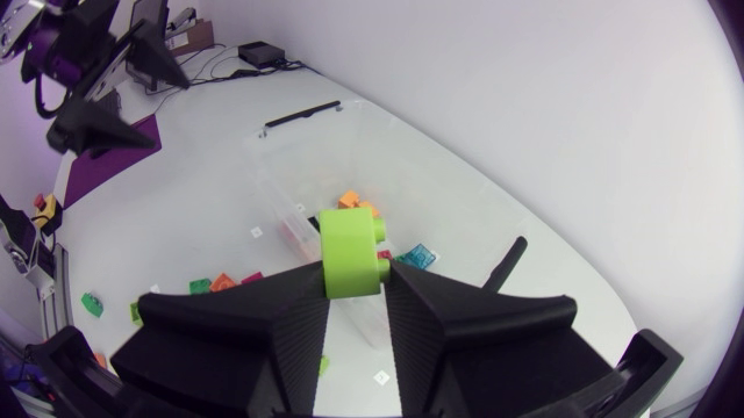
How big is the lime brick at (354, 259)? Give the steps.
True size: about 3.3 cm
Edges: (350, 207), (358, 297)
Size in the image = sqrt((358 - 350)^2 + (297 - 207)^2) = 90 px
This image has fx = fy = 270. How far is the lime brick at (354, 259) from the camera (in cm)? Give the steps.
Distance = focal length * true size / size in the image = 270 * 3.3 / 90 = 9.9 cm
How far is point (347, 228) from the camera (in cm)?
9.4
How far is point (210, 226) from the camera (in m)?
0.39
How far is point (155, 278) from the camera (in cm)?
30.4
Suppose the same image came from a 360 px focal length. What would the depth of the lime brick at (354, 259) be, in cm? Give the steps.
Distance = focal length * true size / size in the image = 360 * 3.3 / 90 = 13.2 cm
